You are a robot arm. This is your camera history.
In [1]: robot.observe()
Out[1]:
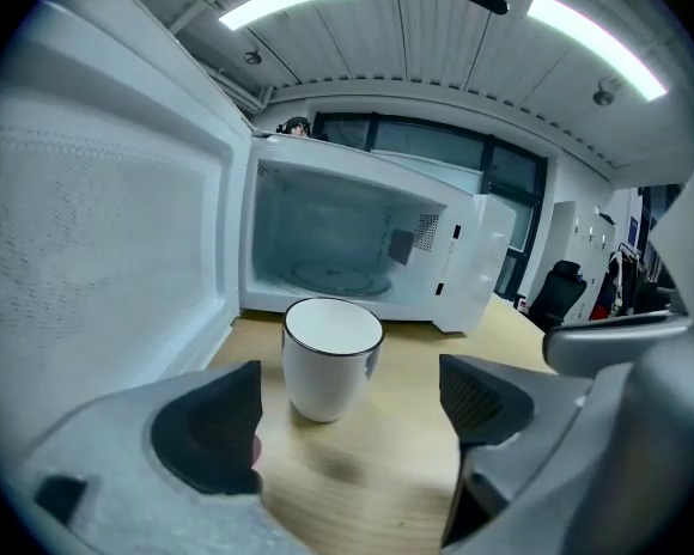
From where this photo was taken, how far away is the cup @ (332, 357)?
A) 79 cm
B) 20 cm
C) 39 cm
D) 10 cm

D

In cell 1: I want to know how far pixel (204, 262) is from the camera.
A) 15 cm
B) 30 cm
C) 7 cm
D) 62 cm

A

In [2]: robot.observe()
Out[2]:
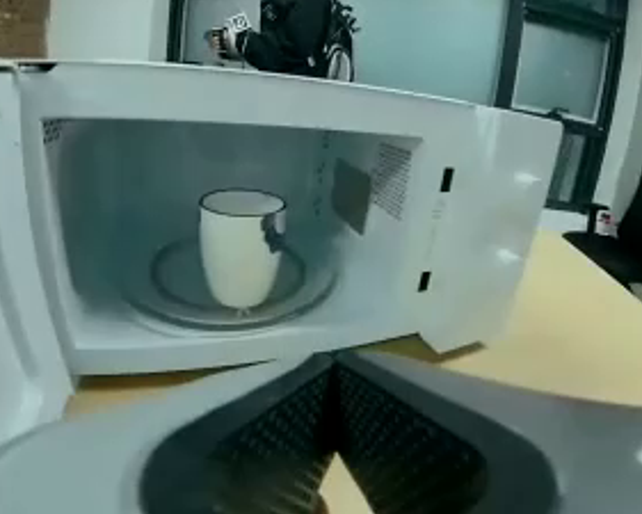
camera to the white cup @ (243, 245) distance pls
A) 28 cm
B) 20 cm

A

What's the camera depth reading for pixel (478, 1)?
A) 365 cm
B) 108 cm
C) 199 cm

C

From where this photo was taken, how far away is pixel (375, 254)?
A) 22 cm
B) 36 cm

B

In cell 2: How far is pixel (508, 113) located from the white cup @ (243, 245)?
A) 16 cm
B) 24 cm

B

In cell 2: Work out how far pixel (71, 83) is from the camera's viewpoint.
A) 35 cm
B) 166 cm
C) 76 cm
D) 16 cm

D

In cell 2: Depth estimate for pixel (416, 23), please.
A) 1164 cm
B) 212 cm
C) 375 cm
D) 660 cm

B

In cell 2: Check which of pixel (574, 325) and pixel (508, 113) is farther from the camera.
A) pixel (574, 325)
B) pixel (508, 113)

A

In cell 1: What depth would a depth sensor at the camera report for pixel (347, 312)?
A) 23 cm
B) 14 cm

B

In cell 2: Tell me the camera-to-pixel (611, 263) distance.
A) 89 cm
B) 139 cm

B

